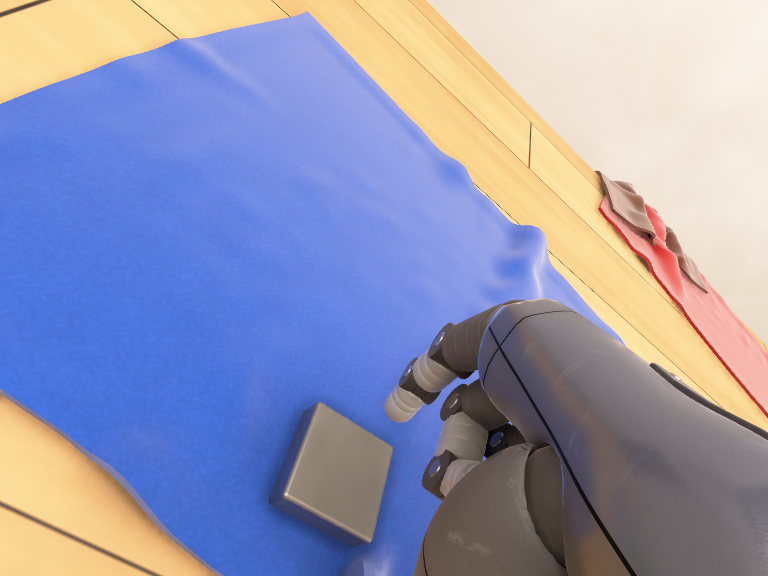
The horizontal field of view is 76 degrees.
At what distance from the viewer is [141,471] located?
173 millimetres

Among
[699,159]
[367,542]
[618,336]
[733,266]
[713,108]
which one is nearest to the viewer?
[367,542]

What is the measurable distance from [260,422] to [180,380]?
1.50 inches

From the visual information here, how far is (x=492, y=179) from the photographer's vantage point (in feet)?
1.668

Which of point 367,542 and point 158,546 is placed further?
point 367,542

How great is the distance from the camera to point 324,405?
222 mm

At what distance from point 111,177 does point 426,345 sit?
194 millimetres

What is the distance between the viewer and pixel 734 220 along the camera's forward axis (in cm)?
151.9

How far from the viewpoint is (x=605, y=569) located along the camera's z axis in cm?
7.0

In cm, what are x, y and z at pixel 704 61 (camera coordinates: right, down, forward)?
(81.9, -57.9, 126.1)

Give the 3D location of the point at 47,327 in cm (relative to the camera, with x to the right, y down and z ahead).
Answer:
(-12.5, 1.5, 18.3)

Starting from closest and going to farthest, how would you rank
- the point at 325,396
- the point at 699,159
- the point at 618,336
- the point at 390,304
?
the point at 325,396 → the point at 390,304 → the point at 618,336 → the point at 699,159

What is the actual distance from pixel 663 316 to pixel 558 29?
97.5cm

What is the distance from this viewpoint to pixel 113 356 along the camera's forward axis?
0.629 feet

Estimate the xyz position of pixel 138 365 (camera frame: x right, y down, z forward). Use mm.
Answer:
(-98, 31, 196)

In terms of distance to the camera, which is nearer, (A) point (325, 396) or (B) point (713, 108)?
(A) point (325, 396)

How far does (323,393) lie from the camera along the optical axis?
0.802 feet

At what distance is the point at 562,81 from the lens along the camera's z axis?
1370 mm

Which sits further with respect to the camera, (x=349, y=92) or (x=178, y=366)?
(x=349, y=92)

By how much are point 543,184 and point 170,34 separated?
0.435 m

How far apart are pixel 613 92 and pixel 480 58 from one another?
866 millimetres

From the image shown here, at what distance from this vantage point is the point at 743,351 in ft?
2.538

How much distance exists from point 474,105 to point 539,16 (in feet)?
2.963
